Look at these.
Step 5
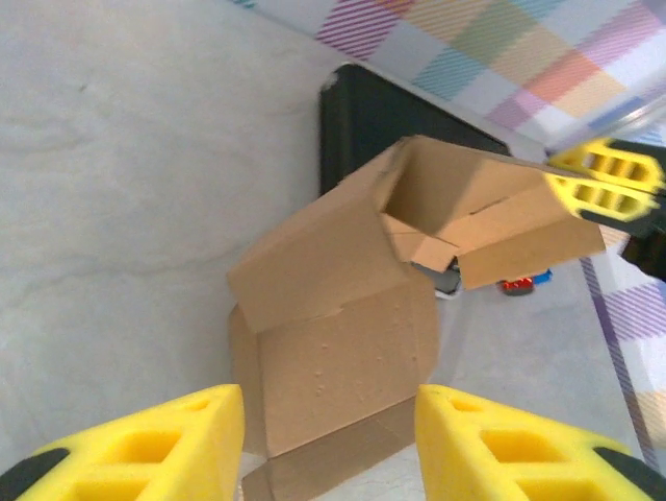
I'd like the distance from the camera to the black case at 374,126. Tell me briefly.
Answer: Looks like 442 mm.
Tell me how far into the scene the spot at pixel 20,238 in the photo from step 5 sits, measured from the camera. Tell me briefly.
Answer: About 286 mm.
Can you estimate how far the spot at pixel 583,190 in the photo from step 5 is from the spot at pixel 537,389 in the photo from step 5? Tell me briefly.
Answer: approx 372 mm
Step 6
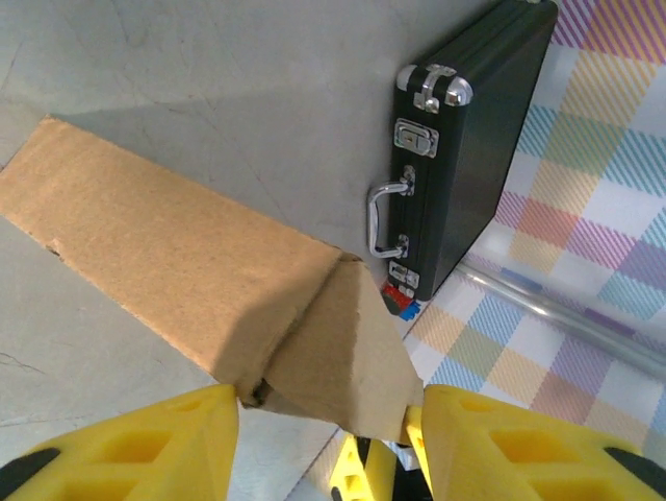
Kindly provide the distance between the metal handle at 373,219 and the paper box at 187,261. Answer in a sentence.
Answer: I'd say 319 mm.
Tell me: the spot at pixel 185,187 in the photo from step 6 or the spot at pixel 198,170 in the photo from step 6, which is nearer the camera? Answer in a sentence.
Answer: The spot at pixel 185,187 in the photo from step 6 sits closer.
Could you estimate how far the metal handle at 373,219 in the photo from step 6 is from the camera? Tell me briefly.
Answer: Looks like 416 mm.
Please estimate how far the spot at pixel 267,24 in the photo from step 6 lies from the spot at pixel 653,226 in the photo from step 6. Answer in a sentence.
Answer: It's about 648 mm.
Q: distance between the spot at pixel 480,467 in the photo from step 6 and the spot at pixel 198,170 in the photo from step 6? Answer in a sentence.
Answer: My estimate is 205 mm.
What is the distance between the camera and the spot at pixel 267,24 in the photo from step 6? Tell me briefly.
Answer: Approximately 218 mm.
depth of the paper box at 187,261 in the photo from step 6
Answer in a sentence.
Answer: I'd say 110 mm.
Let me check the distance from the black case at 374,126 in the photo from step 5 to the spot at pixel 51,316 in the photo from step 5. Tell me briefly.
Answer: Approximately 343 mm.
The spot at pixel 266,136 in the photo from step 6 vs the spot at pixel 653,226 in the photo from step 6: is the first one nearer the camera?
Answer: Yes
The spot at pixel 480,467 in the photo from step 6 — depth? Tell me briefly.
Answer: About 60 mm from the camera.
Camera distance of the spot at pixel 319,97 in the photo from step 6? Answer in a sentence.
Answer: That's 278 mm.
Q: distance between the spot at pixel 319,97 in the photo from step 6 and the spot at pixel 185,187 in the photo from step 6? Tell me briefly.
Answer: 181 mm
